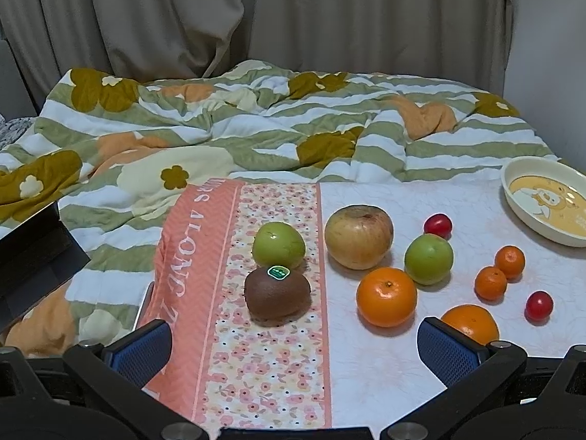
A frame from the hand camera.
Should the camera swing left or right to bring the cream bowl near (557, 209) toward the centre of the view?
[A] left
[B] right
[B] right

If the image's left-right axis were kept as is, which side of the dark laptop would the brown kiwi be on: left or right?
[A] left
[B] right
[B] right

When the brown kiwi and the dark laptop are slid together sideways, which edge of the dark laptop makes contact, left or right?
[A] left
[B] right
[B] right

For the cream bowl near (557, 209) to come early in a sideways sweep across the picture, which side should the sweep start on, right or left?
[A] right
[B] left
[A] right

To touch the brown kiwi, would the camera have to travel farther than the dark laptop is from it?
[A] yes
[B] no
[B] no

